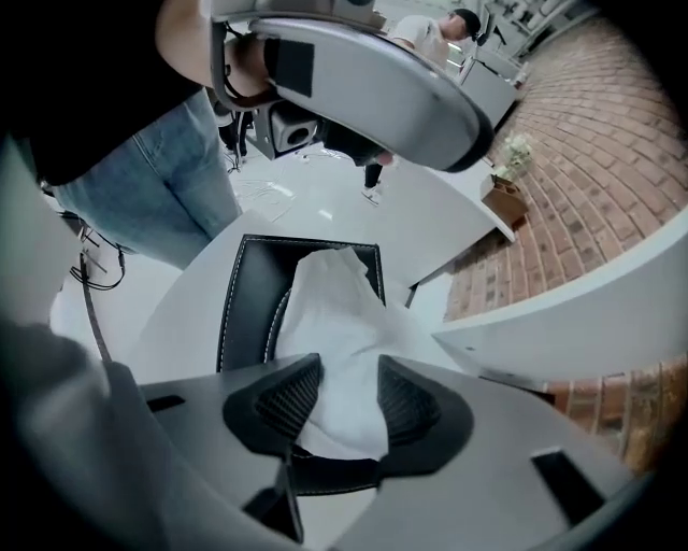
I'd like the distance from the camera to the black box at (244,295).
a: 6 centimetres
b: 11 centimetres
b
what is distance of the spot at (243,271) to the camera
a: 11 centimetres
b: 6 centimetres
a
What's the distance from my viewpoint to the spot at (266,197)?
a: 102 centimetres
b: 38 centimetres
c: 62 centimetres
a
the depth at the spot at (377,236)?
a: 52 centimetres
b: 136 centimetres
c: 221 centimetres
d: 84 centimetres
d
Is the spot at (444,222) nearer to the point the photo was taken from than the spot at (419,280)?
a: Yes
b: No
a
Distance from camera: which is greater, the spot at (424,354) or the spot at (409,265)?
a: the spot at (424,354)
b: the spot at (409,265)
b
